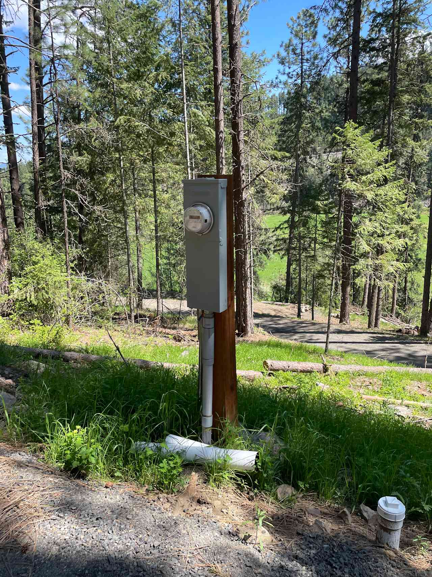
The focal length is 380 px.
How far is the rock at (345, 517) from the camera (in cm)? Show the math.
Endpoints: (339, 510), (351, 523)
Real size ≈ 10.4 cm
Apparent size = √((351 - 339)² + (523 - 510)²) = 18 px
Depth = focal length × real size / apparent size = 380 × 10.4 / 18 = 219.6 cm
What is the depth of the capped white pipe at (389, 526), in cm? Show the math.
Endpoints: (394, 496), (392, 549)
Real size ≈ 28.3 cm
Apparent size = √((394 - 392)² + (549 - 496)²) = 53 px
Depth = focal length × real size / apparent size = 380 × 28.3 / 53 = 202.9 cm
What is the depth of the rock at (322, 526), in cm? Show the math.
Endpoints: (312, 528), (329, 528)
Real size ≈ 9.9 cm
Apparent size = 329 - 312 = 17 px
Depth = focal length × real size / apparent size = 380 × 9.9 / 17 = 221.3 cm
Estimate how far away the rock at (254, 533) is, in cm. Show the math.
Endpoints: (236, 531), (271, 536)
Real size ≈ 19.1 cm
Apparent size = √((271 - 236)² + (536 - 531)²) = 35 px
Depth = focal length × real size / apparent size = 380 × 19.1 / 35 = 207.4 cm
